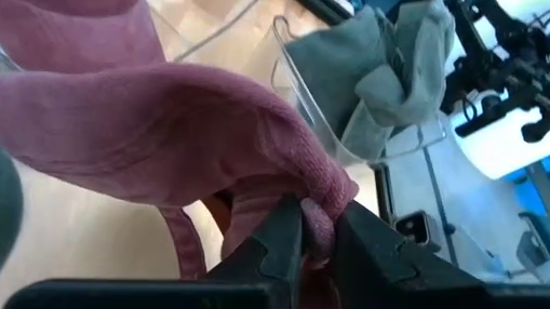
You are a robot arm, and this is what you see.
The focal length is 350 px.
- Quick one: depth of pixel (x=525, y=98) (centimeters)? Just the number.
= 61.6
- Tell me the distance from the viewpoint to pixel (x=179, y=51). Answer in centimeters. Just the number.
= 38.2
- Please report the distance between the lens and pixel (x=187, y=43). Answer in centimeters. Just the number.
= 39.7
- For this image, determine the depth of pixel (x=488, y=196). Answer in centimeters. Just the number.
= 287.9
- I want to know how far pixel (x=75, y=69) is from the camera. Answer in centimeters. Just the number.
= 24.7
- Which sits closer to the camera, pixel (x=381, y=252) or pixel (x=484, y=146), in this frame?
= pixel (x=381, y=252)
